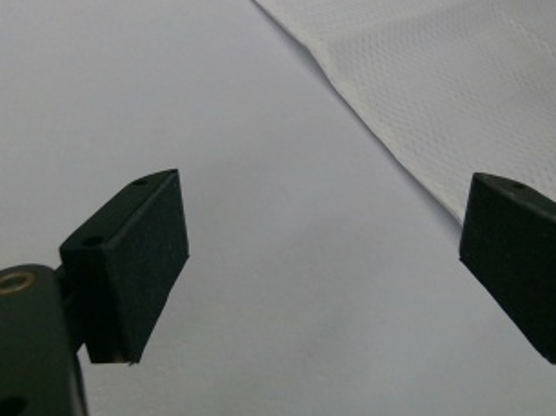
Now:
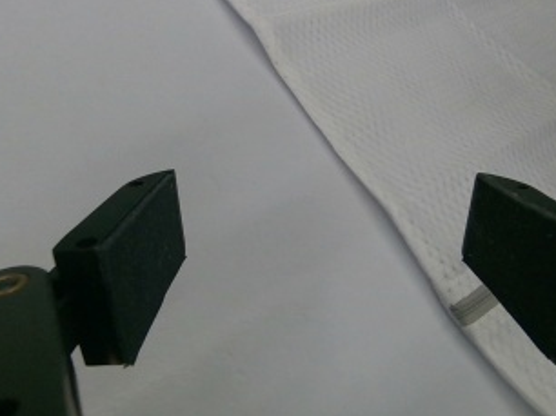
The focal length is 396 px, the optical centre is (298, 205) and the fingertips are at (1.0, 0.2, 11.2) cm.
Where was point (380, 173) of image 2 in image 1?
[442, 178]
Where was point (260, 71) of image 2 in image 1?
[317, 88]
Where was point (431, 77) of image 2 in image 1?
[485, 83]
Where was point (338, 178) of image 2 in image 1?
[401, 186]
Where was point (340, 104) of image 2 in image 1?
[397, 114]
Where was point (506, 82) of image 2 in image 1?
out of view
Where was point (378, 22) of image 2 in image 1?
[428, 34]
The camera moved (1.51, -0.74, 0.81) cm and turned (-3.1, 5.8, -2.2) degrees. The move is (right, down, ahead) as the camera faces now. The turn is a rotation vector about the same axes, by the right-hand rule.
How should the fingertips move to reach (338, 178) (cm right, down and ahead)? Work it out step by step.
Same point in image 1: (401, 186)
Lens distortion: small
Corrected for the turn = (401, 186) rotated by (3.1, -5.8, 2.2) degrees = (361, 168)
Disparity in x = 361 - 338 = 23 px
Pixels from centre = 361 - 298 = 63 px
Depth = (focal length * move right - pixels from centre * move ahead) / disparity = (396 * 1.51 - 63 * 0.81) / 23 = (597.96 - 51.03) / 23 = 546.93 / 23 = 23.8 cm
Right of the camera = (x - centre x) * depth / focal length = (338 - 298) * 23.8 / 396 = 2.4 cm
Down from the camera = (y - centre y) * depth / focal length = (178 - 205) * 23.8 / 396 = -1.6 cm
Offset = (right, down, depth) - fingertips = (2.4, -1.6, 23.8) - (1.0, 0.2, 11.2) = (1.4, -1.8, 12.6) cm
If I closed now, would that point be between the fingertips? no
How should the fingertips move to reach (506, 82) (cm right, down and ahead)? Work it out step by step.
Same point in image 1: out of view, so can't triangulate
Depth ≈ 30.9 cm
Right of the camera ≈ 16.4 cm
Down from the camera ≈ -9.7 cm
Offset = (right, down, depth) - fingertips = (16.4, -9.7, 30.9) - (1.0, 0.2, 11.2) = (15.4, -9.9, 19.7) cm
If I closed now, would that point be between the fingertips? no
